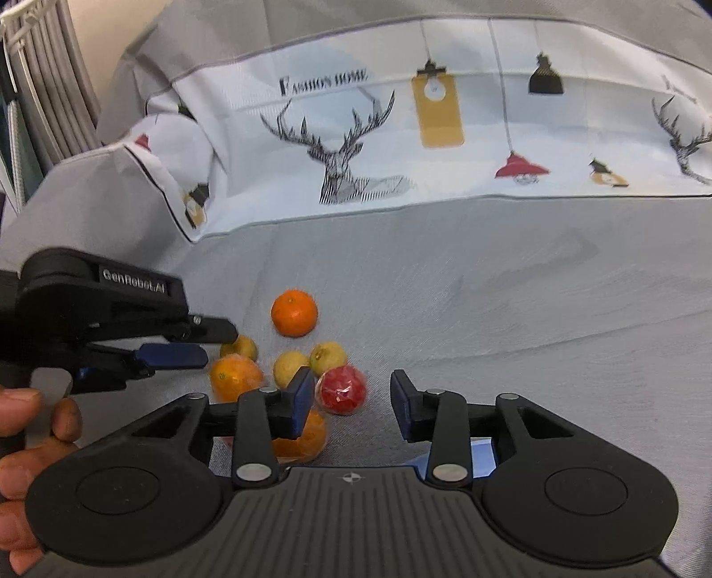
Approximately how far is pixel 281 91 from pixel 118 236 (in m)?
0.302

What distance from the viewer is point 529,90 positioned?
353mm

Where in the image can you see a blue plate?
[481, 449]

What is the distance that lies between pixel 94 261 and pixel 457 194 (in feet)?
1.223

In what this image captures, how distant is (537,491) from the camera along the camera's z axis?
0.047 m

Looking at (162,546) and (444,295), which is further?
(444,295)

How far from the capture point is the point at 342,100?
0.418m

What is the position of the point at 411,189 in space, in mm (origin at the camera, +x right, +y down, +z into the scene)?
(74, -137, 402)

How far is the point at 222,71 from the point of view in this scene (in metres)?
0.387

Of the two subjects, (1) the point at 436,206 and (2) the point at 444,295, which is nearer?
(2) the point at 444,295

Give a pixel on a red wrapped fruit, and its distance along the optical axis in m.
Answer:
(341, 390), 0.200 m

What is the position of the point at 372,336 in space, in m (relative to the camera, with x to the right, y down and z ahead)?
(0.014, 0.029, 0.253)

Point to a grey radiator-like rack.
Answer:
(40, 89)

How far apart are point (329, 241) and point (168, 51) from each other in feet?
1.440

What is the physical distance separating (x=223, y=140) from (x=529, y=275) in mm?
449

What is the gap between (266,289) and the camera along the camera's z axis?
313 millimetres

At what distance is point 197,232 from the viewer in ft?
1.406

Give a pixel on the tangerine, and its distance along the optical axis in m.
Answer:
(295,312), 0.254 m

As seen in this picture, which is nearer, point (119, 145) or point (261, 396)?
point (261, 396)

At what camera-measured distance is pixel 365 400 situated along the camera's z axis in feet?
0.701

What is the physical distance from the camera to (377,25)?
347 millimetres
